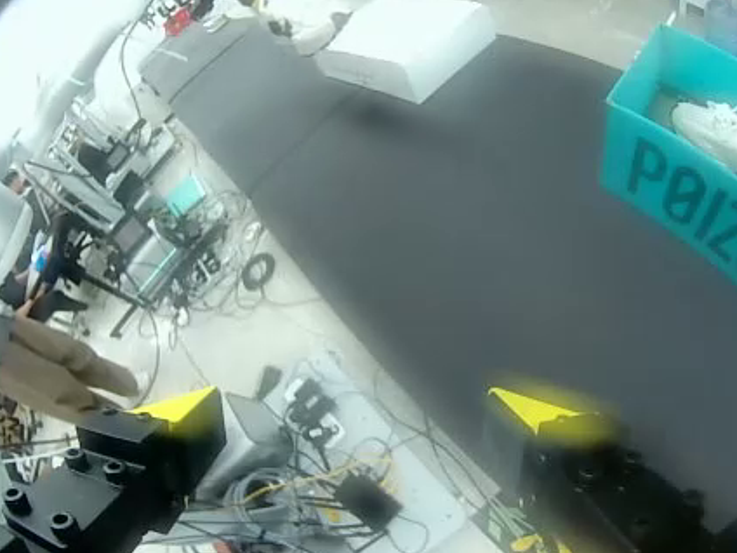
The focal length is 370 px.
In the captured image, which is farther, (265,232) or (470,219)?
(265,232)

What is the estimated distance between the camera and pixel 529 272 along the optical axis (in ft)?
1.493

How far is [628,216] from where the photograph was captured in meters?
0.419

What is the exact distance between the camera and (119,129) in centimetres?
319.3

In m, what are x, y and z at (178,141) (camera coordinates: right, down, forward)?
(-1.826, -1.283, 3.018)

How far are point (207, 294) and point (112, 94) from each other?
3178mm

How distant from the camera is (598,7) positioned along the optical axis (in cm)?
163.9

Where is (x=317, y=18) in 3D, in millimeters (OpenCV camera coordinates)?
(-88, -454, 527)

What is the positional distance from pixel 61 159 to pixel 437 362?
7.039ft

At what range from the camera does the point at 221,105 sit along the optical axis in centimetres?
111.4

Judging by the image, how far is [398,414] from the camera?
1.136 metres

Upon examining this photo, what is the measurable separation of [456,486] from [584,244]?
86.5 cm

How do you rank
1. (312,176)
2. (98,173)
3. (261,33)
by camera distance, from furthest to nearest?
(98,173)
(261,33)
(312,176)

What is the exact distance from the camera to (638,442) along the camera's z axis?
0.307 meters

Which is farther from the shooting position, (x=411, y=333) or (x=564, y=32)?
(x=564, y=32)

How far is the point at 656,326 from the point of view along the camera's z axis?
0.350 metres

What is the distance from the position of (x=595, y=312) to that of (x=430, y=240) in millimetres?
260

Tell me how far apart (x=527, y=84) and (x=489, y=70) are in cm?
9.8

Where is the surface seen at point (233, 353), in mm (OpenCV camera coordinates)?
(-623, 364, 1603)

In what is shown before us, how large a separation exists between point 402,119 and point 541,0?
237.7cm

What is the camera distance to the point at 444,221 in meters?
0.543

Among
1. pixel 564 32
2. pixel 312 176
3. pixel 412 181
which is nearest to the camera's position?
pixel 412 181

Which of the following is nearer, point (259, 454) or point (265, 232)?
point (259, 454)
